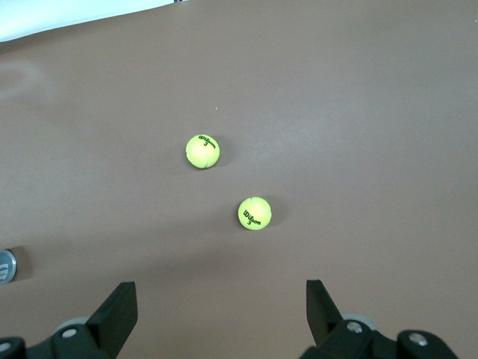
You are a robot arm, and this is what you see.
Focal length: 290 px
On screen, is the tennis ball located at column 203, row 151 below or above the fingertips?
The tennis ball located at column 203, row 151 appears above the fingertips in the photo.
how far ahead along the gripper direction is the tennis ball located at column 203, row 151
The along-axis distance from the fingertips to the tennis ball located at column 203, row 151 works out to 42 cm.
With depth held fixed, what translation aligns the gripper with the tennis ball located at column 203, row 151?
For the TCP to aim directly at the tennis ball located at column 203, row 151, the required in-plane correction is 6 cm to the left and 7 cm up.
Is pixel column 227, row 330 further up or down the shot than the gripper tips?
Pixel column 227, row 330 is further down in the shot.
